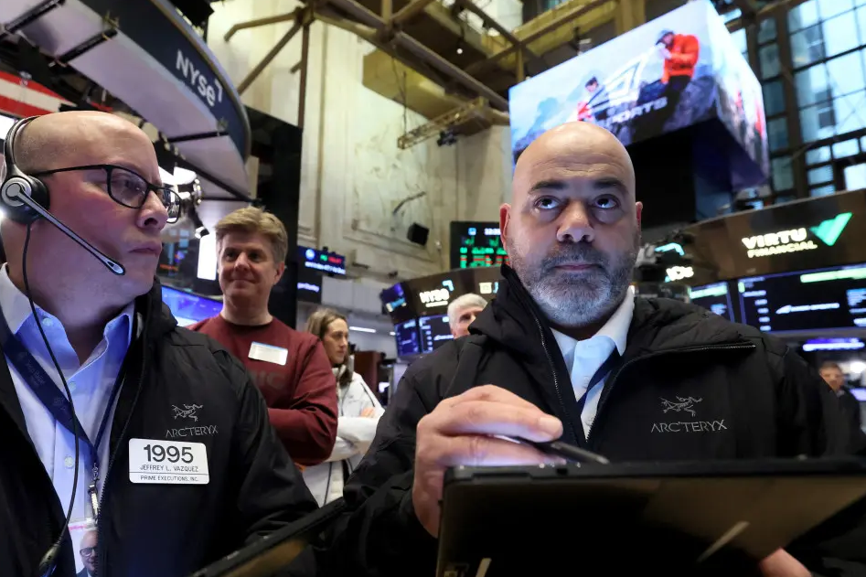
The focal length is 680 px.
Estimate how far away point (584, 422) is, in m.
0.69
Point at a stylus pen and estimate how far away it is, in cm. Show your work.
Location: (562, 450)
Endpoints: (497, 434), (609, 463)
Size in pixels = √((609 - 497)² + (463 - 434)²) = 116 px
Physical size ≈ 8.5 cm
Distance from the camera = focal length · physical size / size in pixels = 680 · 8.5 / 116 = 49.8 cm
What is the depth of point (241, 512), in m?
0.72
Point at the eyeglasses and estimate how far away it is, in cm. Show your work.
Location: (128, 187)
Endpoints: (30, 174), (181, 204)
Size in pixels = √((181 - 30)² + (204 - 174)²) = 154 px
Physical size ≈ 18.1 cm
Distance from the camera = focal length · physical size / size in pixels = 680 · 18.1 / 154 = 79.9 cm
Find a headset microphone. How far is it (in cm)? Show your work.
Location: (37, 208)
Endpoints: (3, 185), (122, 272)
Size in pixels = √((122 - 3)² + (272 - 185)²) = 147 px
Physical size ≈ 16.2 cm
Distance from the camera = focal length · physical size / size in pixels = 680 · 16.2 / 147 = 74.9 cm
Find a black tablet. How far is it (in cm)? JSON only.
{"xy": [626, 522], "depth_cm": 41.3}
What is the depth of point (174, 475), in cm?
69.3
